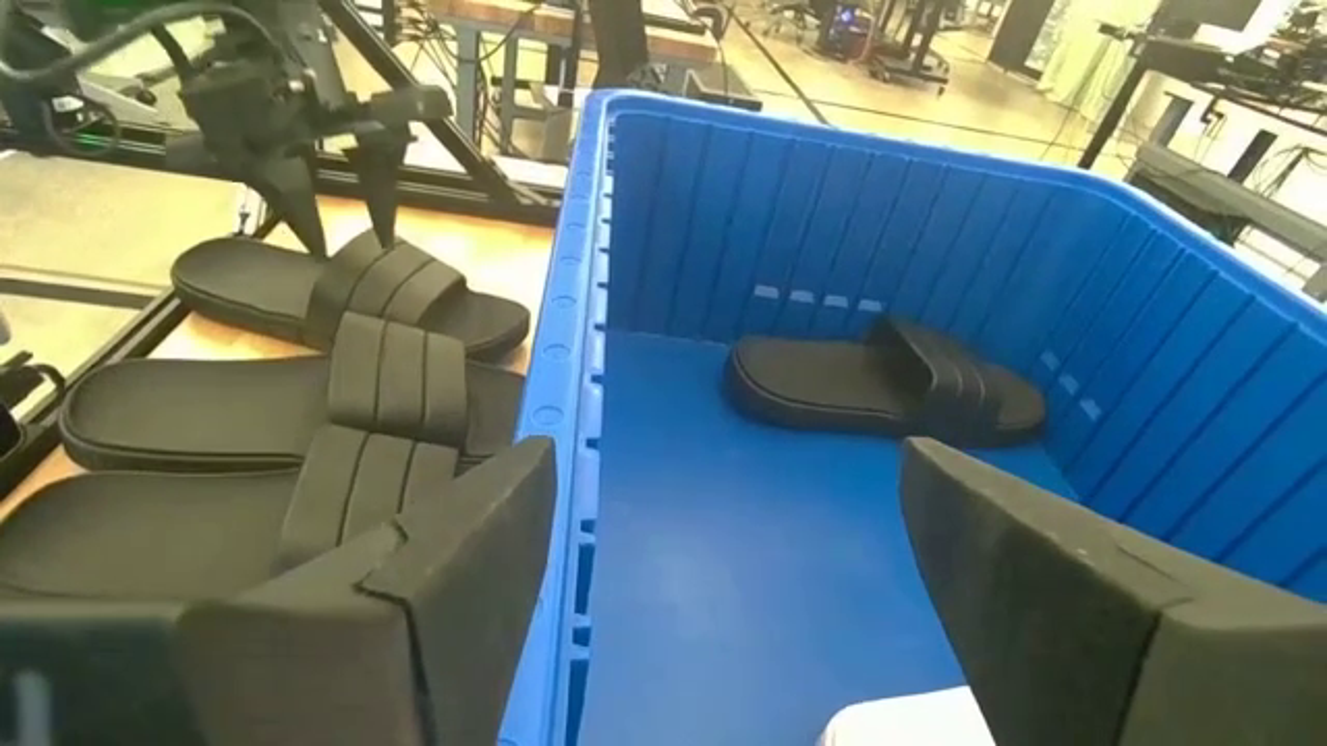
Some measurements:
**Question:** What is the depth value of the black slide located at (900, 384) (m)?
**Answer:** About 0.532 m from the camera.

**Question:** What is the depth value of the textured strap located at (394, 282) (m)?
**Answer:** About 0.493 m from the camera.

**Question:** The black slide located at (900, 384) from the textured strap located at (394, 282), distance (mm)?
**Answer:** My estimate is 396 mm.

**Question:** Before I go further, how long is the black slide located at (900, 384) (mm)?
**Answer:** About 260 mm, I think.

